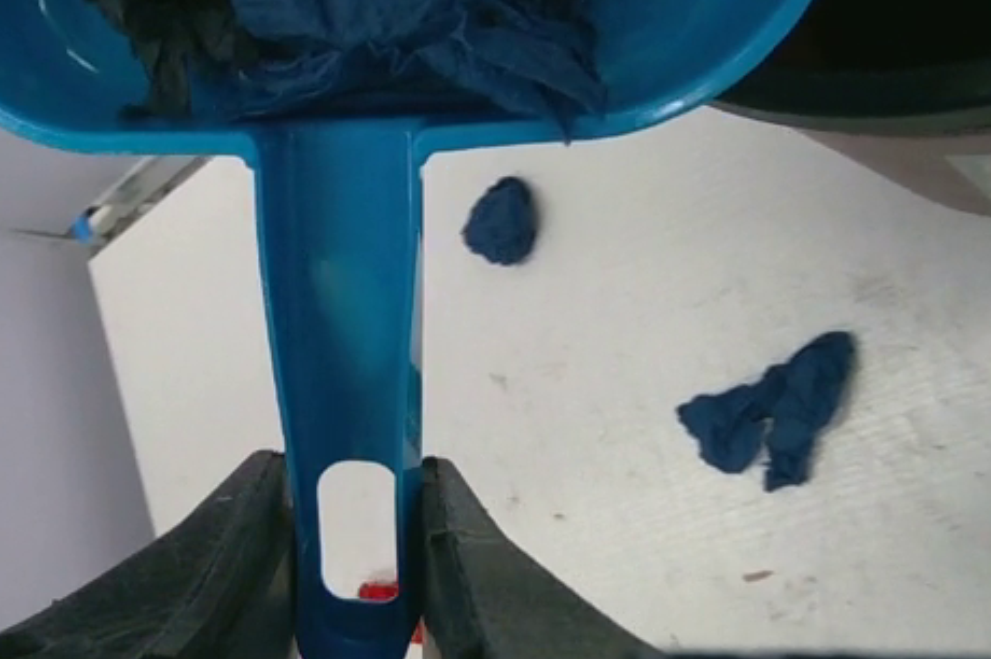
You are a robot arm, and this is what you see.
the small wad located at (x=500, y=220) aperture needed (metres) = 0.037
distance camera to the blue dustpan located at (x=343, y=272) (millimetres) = 118
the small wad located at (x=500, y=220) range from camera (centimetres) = 47.5
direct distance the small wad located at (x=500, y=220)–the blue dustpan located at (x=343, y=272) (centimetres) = 36.8
